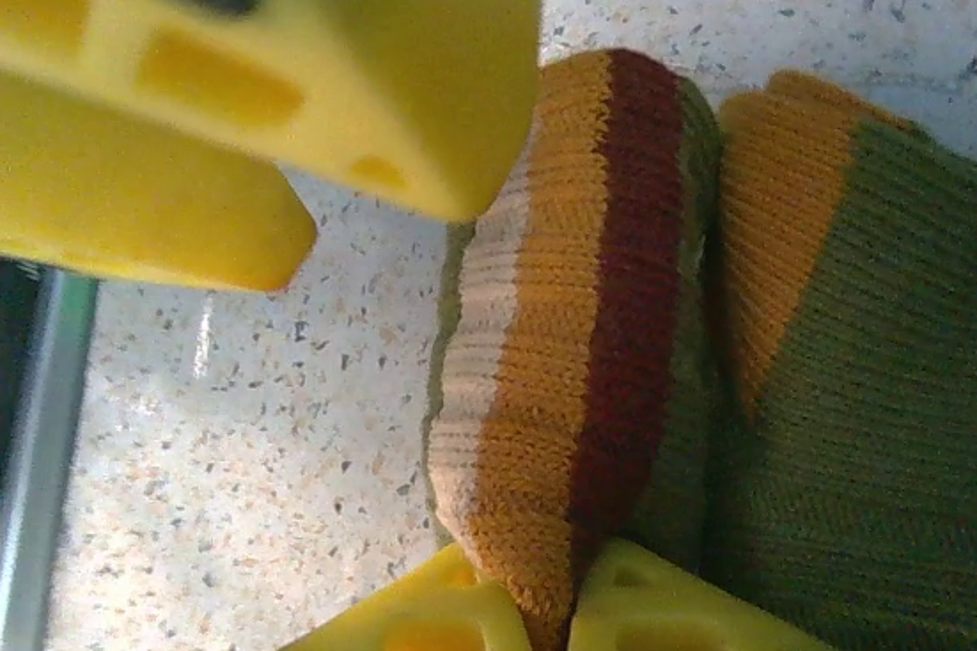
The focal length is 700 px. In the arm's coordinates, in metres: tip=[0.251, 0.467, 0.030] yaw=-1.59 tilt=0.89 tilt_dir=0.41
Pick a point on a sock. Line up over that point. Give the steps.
Sock: at (910, 495)
Going straight down, the gripper lands at: (617, 580)
Offset right in the image: about 0.044 m
Offset up in the image: about 0.010 m
Image right, in the arm's axes = (cos(yaw), sin(yaw)) = (cos(-1.59), sin(-1.59)) = (-0.019, -1.000)
Image up, in the arm's axes = (-sin(yaw), cos(yaw)) = (1.000, -0.019)
Move = offset right * image right + offset up * image up = 0.044 * (-0.019, -1.000) + 0.010 * (1.000, -0.019) = (0.009, -0.044) m
Target = tip + move = (0.251, 0.467) + (0.009, -0.044) = (0.260, 0.423) m
Distance to move = sqrt(0.009^2 + (-0.044)^2) = 0.045 m
Lined up already (within 0.02 m)? 0.045 >= 0.02, so no
